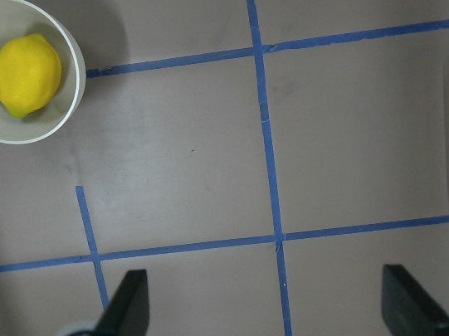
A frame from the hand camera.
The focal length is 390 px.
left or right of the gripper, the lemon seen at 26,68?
Left.
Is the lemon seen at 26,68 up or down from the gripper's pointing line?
Up.
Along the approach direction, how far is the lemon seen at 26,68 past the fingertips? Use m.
0.252 meters.
